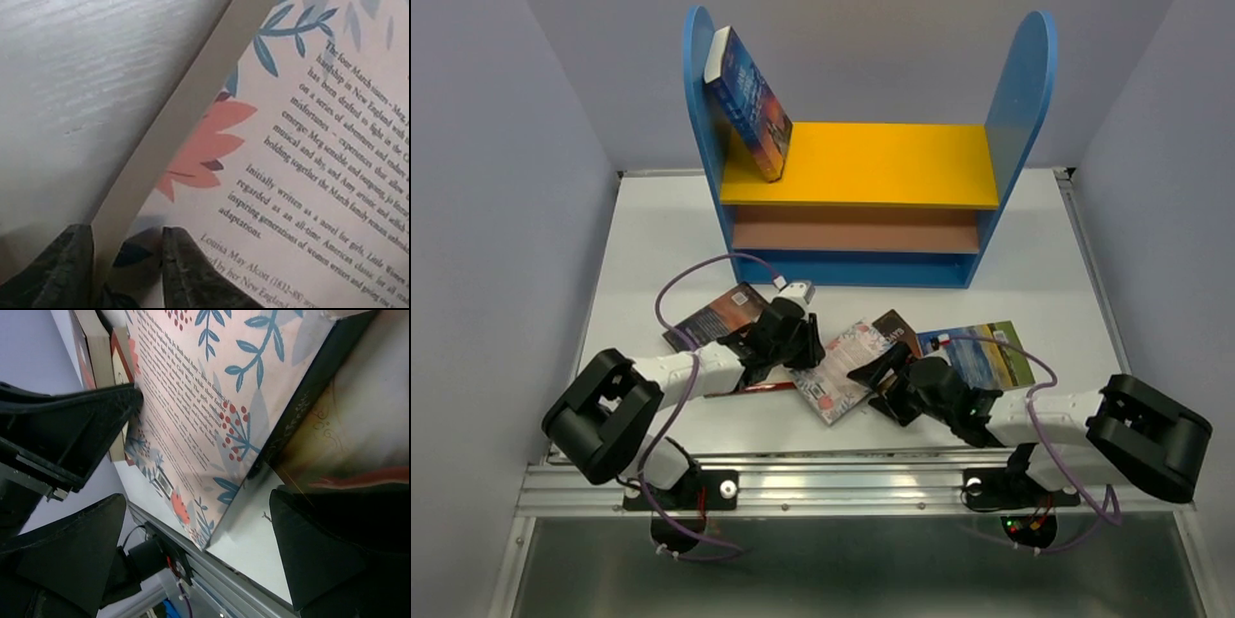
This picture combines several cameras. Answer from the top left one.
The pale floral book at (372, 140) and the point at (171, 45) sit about 6.7 cm from each other.
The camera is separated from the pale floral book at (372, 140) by 17.1 cm.
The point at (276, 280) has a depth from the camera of 15.9 cm.
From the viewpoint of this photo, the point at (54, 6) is 15.5 cm away.
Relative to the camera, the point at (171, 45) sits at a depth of 17.2 cm.
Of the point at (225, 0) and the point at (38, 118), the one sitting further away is the point at (225, 0).
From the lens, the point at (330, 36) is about 15.9 cm away.
